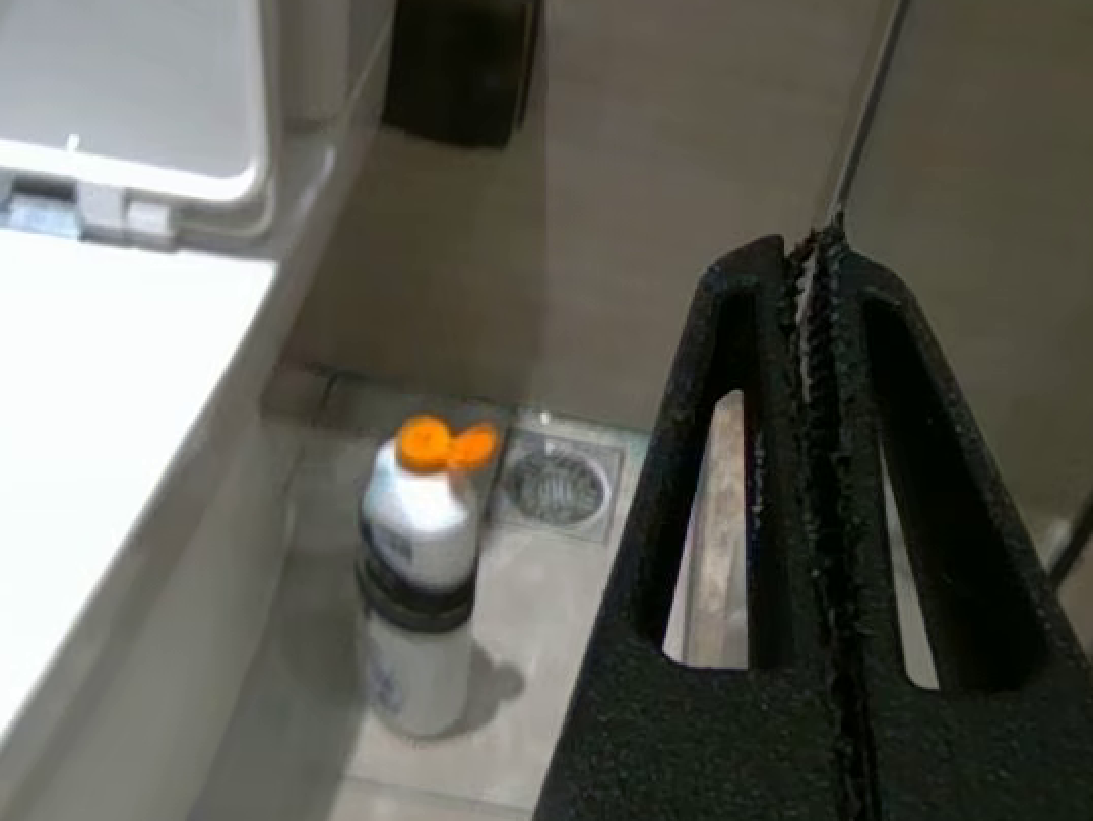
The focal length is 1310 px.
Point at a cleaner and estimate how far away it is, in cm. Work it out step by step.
Pixel: (423, 490)
Endpoints: (358, 569), (473, 582)
Size in pixels = √((473 − 358)² + (582 − 569)²) = 116 px
Actual size ≈ 7.1 cm
Distance from the camera = focal length × actual size ÷ size in pixels = 1310 × 7.1 ÷ 116 = 80.2 cm
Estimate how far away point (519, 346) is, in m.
1.05
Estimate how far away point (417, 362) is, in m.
1.08
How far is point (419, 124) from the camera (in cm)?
88.2
